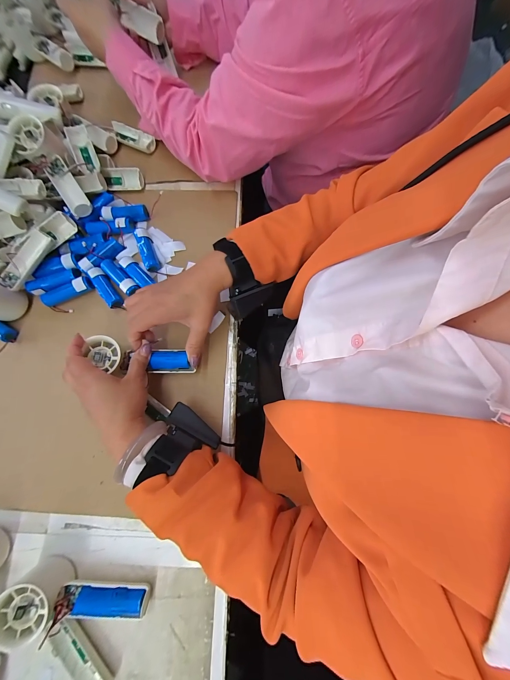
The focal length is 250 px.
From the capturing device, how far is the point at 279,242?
31.7 centimetres

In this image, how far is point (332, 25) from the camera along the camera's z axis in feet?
0.76

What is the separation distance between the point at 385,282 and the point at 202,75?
627 millimetres

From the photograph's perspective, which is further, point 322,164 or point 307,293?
point 322,164

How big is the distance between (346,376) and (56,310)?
43.5 centimetres

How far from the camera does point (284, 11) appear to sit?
0.23 metres

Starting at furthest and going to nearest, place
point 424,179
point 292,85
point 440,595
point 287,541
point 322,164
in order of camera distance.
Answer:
point 322,164
point 292,85
point 287,541
point 424,179
point 440,595

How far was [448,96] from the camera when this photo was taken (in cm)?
31.8

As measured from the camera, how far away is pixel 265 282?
1.123 feet

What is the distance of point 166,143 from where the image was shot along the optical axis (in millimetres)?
387

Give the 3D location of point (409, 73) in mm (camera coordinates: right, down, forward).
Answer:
(169, -291, 271)

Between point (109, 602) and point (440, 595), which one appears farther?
point (109, 602)

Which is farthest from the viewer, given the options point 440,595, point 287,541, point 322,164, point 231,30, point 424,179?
point 231,30

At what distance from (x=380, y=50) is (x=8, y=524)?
700 millimetres

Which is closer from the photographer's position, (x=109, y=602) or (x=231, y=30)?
(x=109, y=602)

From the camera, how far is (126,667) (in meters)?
0.29

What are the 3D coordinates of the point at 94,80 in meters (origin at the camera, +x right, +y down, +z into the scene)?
(-0.318, -0.515, 0.491)

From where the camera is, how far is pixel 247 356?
1103 mm

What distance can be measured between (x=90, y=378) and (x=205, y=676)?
0.37m

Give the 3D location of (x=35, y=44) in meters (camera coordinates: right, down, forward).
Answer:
(-0.439, -0.591, 0.495)

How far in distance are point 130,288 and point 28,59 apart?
61.0 cm

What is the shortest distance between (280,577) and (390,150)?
20.49 inches

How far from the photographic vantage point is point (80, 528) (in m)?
0.32
